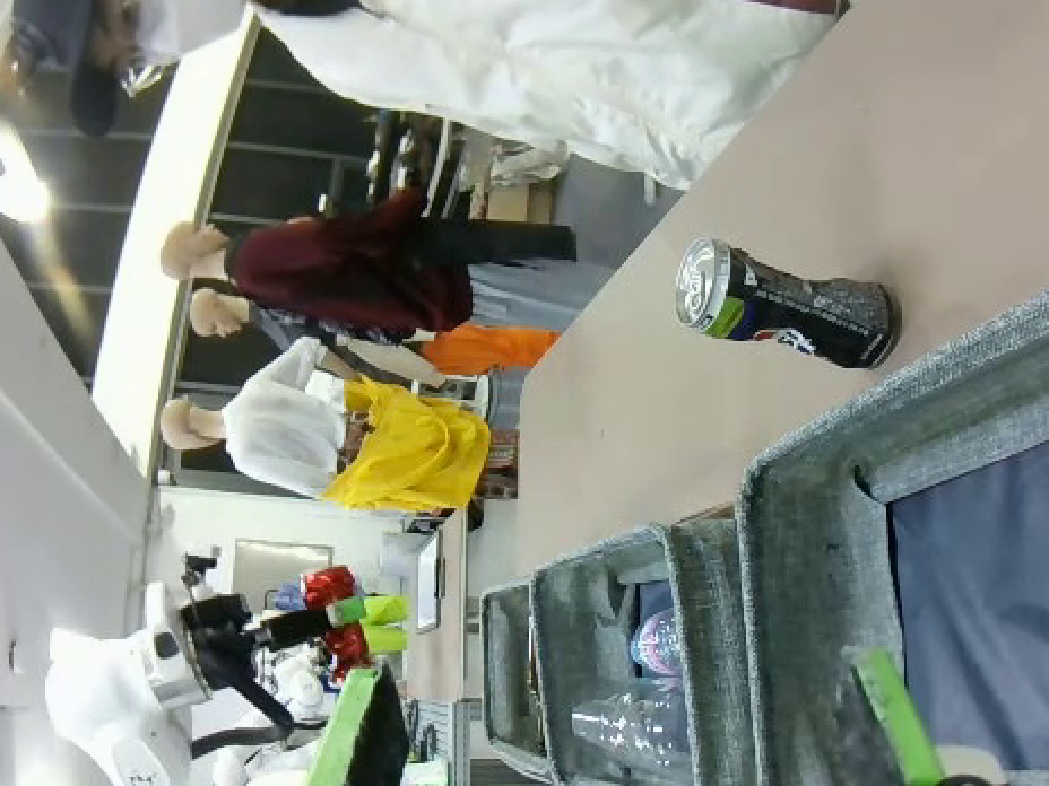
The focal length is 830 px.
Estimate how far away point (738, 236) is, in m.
0.690
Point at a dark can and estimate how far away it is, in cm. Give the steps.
Position in the image: (839, 321)
Opposite edges: (676, 277), (896, 338)
Apparent size = √((896 − 676)² + (338 − 277)²) = 228 px
Real size ≈ 14.1 cm
Depth = focal length × real size / apparent size = 830 × 14.1 / 228 = 51.3 cm
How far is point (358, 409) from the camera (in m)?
2.763
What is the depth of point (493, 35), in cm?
73.6
